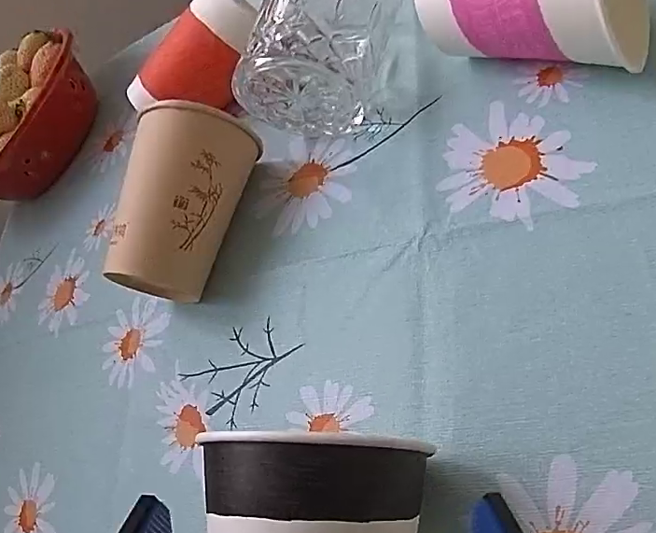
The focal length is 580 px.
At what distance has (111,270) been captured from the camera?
26.0 cm

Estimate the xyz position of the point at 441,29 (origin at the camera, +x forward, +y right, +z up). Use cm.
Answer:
(24.3, 5.1, 10.9)

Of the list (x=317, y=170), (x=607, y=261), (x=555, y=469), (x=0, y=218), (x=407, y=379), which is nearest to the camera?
(x=555, y=469)

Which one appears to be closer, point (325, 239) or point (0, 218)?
point (325, 239)

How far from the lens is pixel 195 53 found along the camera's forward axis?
317 millimetres

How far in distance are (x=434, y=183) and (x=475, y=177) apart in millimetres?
19

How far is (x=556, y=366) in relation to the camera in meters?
0.183

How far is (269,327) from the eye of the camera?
26.0 cm

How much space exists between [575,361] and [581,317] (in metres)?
0.016

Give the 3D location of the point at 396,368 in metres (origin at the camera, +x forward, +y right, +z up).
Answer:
(0.216, 0.026, -0.039)

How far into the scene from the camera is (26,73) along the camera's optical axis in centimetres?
45.4

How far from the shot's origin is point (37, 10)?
0.875m

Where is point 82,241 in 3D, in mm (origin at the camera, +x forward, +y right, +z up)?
(395, -179, 23)

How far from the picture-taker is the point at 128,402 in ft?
0.953

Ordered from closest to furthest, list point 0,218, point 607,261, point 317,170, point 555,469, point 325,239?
point 555,469, point 607,261, point 325,239, point 317,170, point 0,218

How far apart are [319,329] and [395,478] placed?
0.107m

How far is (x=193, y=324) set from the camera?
289mm

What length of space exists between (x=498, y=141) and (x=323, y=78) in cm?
8.5

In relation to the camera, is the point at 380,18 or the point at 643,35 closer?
the point at 643,35

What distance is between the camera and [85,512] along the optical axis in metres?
0.273

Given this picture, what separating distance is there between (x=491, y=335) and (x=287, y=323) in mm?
94

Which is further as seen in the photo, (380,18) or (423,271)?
(380,18)

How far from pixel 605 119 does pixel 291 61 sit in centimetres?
14.0
